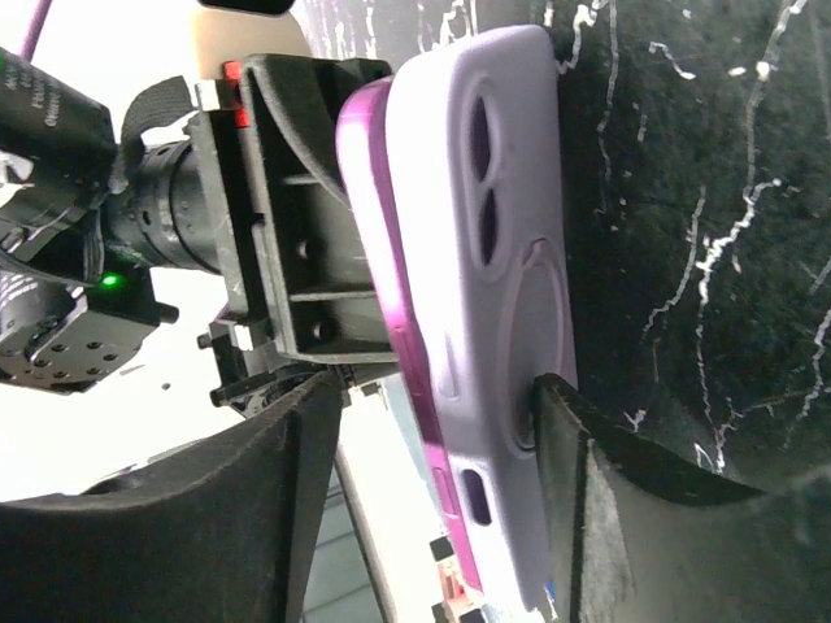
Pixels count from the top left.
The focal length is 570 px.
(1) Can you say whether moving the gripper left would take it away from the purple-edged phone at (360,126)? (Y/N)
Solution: N
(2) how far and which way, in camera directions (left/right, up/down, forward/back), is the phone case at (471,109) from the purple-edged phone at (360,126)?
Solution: right by 2.3 cm; up by 0.1 cm; back by 0.6 cm
